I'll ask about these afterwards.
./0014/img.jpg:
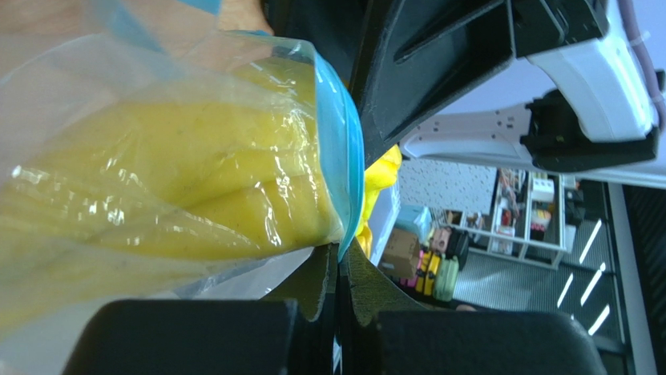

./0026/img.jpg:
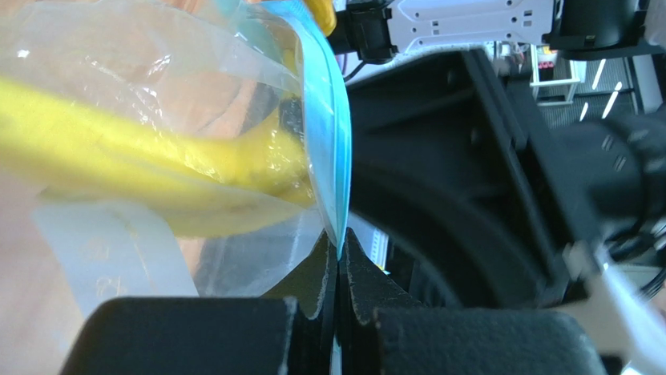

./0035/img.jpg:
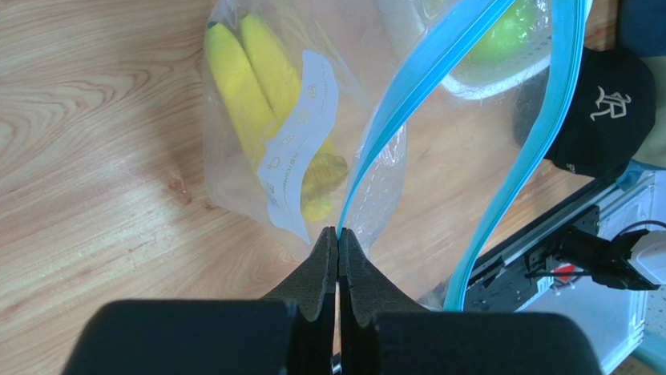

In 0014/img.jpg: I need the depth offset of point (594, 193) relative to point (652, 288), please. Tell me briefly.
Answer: 71 centimetres more distance.
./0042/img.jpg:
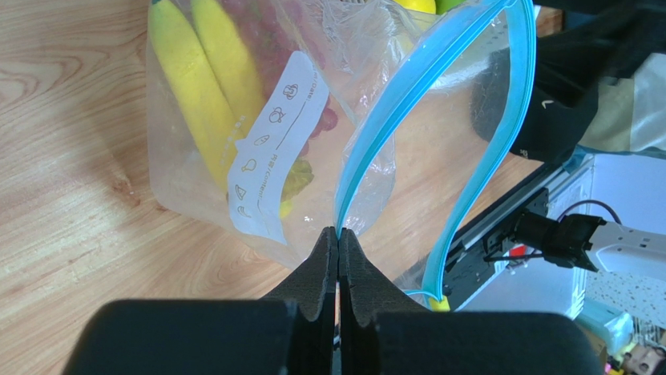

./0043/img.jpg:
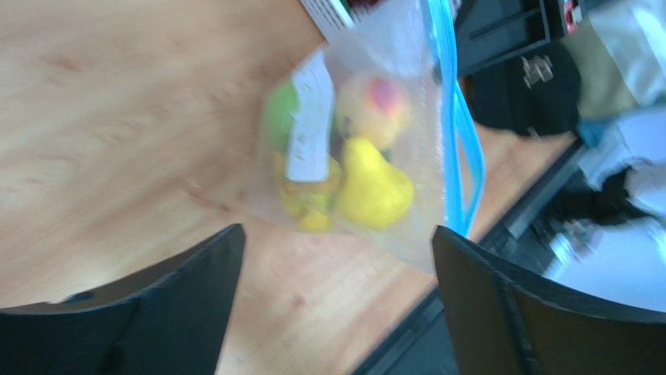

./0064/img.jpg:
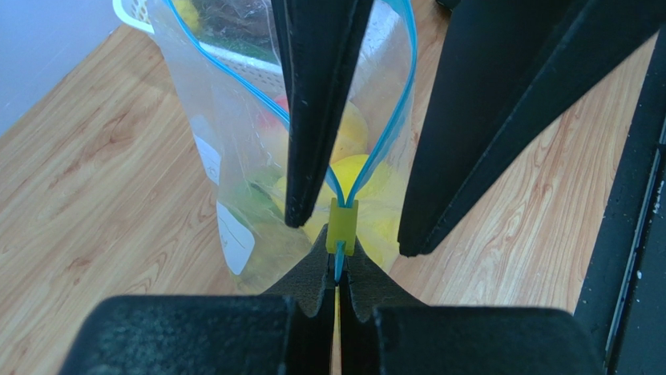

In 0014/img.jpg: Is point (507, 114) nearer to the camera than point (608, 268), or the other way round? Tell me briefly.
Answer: I'd say point (507, 114).
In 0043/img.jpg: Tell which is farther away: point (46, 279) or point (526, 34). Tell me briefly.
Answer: I'd go with point (46, 279).
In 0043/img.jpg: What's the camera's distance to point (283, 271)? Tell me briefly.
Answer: 41 centimetres from the camera.
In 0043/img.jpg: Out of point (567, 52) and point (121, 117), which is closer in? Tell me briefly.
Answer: That's point (121, 117).
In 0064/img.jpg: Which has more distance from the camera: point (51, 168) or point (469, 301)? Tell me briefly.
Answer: Looks like point (51, 168).
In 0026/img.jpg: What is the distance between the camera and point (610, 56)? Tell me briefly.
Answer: 34 centimetres or so.
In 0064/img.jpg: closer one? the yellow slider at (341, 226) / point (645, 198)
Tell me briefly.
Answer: It looks like the yellow slider at (341, 226) is nearer.
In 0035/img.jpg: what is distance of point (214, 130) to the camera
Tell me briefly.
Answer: About 32 centimetres.
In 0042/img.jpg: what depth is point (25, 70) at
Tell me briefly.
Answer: Approximately 24 centimetres.
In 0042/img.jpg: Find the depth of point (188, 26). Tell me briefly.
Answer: That's 25 centimetres.
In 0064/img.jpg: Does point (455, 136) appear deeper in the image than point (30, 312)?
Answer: No
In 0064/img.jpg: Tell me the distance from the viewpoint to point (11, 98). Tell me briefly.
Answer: I'd estimate 47 centimetres.
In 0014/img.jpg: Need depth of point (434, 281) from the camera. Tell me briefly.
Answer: Estimated at 406 centimetres.
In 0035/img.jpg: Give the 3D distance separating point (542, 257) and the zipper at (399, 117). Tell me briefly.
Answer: Roughly 60 centimetres.
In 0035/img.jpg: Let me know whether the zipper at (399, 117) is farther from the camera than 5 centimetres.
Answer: Yes
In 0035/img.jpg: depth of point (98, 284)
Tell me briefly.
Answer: It's about 31 centimetres away.
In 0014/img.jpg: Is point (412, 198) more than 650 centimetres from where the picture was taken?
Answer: No
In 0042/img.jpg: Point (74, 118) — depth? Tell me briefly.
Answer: Depth: 26 centimetres.
